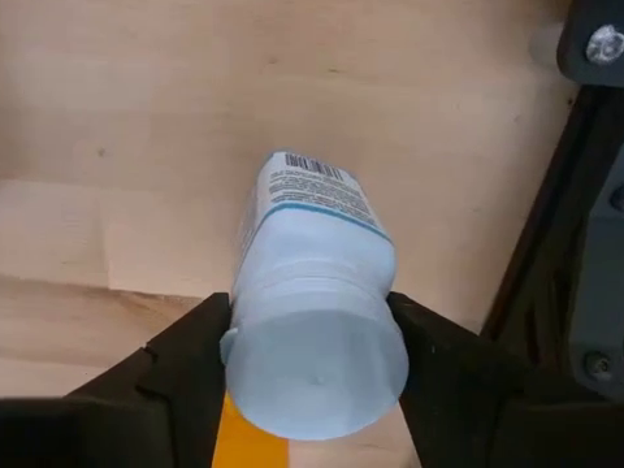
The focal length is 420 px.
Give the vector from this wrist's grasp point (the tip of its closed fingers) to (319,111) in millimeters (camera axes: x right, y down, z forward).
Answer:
(2, -63, 39)

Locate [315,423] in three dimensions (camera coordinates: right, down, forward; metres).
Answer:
(0.001, 0.041, 0.090)

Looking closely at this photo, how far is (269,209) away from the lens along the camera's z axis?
10.7 centimetres

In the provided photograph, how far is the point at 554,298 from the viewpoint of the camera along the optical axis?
15.2 cm

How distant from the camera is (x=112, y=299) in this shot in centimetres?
17.7

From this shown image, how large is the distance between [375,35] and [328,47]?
0.015 meters

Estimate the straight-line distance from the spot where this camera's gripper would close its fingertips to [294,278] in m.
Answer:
0.022

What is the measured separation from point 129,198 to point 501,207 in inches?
5.70

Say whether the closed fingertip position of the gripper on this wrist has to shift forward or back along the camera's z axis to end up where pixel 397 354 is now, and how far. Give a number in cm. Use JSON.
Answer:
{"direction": "back", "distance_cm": 2.2}

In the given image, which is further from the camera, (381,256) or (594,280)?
(594,280)

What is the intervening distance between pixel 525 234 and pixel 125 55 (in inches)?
6.39

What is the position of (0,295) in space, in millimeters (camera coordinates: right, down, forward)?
(-138, 27, 172)

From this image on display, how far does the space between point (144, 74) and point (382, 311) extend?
11.1 cm

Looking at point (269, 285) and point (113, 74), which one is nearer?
point (269, 285)

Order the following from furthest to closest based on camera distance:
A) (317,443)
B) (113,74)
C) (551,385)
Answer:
(317,443) > (113,74) > (551,385)

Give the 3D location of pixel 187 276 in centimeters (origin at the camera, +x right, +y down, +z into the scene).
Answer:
(-5.3, 1.8, 17.5)

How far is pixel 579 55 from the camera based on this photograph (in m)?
0.122

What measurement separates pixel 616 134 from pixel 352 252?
0.308 ft

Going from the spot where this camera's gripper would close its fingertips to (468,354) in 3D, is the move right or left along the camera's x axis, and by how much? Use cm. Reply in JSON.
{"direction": "right", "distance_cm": 2.6}

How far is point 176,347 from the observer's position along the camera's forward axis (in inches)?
2.79

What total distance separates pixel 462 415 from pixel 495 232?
0.388 ft

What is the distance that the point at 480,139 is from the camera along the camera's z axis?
158 mm

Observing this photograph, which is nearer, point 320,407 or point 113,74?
point 320,407

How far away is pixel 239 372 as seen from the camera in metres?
0.085

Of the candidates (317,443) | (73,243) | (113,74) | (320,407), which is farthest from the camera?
(317,443)

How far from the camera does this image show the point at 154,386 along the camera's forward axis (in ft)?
0.190

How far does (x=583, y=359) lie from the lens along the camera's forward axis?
5.61 inches
